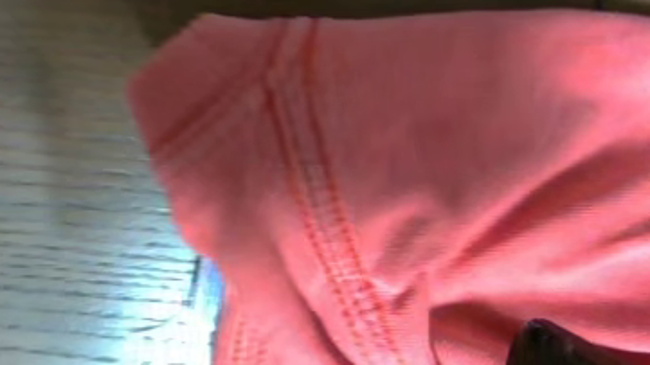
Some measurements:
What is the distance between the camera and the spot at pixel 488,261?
15.1 centimetres
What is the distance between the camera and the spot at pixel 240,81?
13.0 centimetres
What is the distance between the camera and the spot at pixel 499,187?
14.9 centimetres
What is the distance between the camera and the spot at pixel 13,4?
12.7 centimetres
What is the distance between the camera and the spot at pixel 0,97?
13.2 centimetres
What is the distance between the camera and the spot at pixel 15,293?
14.5 centimetres
